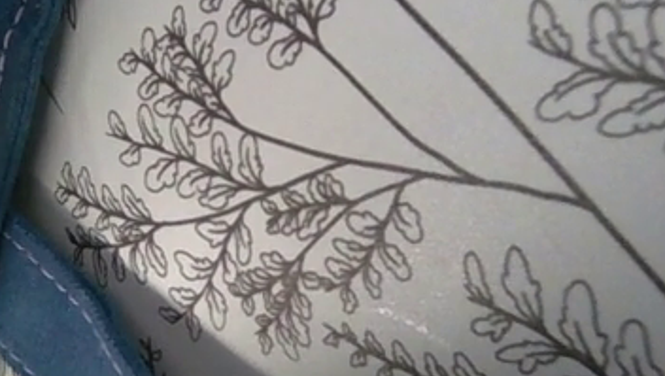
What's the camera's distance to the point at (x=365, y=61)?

70 millimeters

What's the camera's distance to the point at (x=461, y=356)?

71 millimeters

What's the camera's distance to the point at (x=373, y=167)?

71 millimeters

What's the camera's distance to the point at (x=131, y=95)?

86 millimeters

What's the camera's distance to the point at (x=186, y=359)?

91 millimeters

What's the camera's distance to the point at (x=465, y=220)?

68 millimeters

